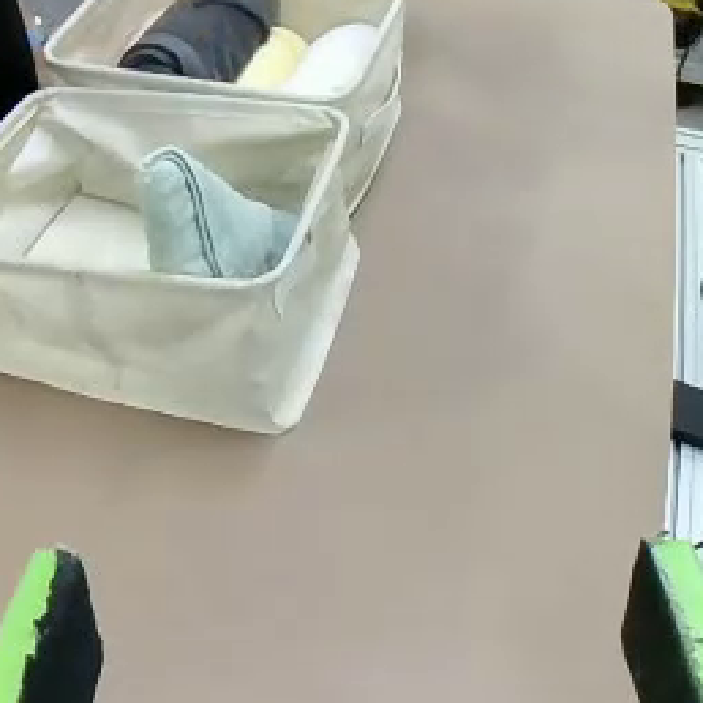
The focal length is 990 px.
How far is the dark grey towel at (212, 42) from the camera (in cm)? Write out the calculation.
Actual size ≈ 8.3 cm
Edges: (175, 5), (241, 70)
Size in pixels = √((241 - 175)² + (70 - 5)²) = 93 px
Depth = focal length · actual size / size in pixels = 990 · 8.3 / 93 = 88.4 cm
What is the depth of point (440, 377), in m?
0.724
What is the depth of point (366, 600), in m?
0.594
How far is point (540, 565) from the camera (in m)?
0.612
